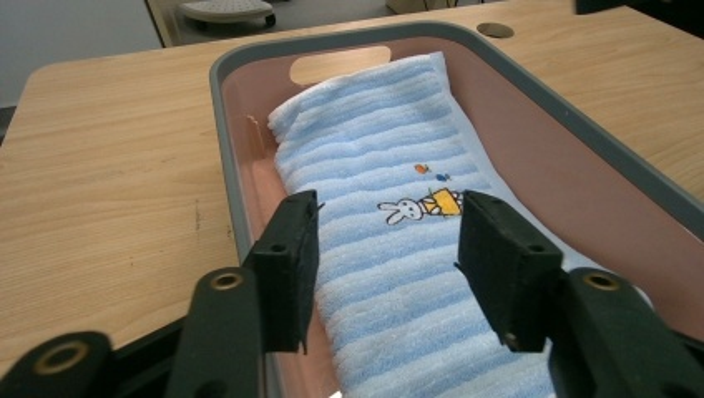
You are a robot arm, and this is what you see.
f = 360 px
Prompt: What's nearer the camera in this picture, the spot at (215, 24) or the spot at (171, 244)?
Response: The spot at (171, 244)

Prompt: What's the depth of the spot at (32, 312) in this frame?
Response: 21.1 centimeters

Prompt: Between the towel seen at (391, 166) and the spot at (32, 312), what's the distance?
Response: 24.0 centimeters

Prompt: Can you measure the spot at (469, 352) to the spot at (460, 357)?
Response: 0.5 centimeters

